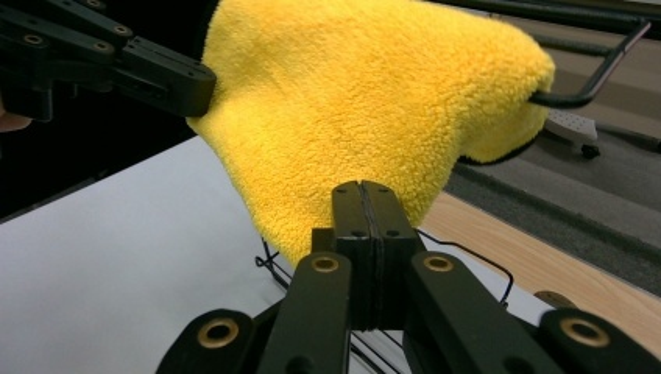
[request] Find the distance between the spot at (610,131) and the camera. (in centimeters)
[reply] 162.9
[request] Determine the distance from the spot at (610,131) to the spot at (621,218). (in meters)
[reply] 0.633
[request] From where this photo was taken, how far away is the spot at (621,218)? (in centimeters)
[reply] 122.5
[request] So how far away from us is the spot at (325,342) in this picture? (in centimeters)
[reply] 4.8
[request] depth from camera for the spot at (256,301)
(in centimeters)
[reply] 34.6
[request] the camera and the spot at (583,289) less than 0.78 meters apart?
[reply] Yes.
